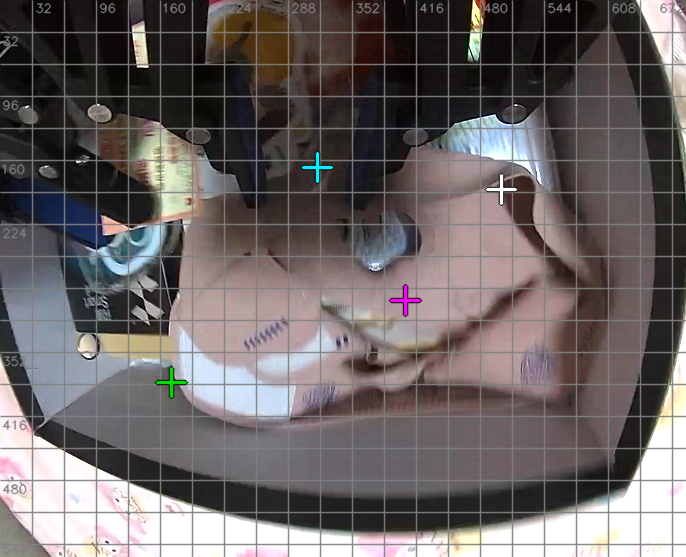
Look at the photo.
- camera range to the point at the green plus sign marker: 0.187 meters.
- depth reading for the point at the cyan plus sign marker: 0.120 meters.
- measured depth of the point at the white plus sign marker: 0.109 meters.
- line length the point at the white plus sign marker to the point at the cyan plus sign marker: 0.069 meters.
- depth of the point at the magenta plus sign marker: 0.125 meters.
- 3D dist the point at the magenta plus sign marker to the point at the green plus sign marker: 0.159 meters.
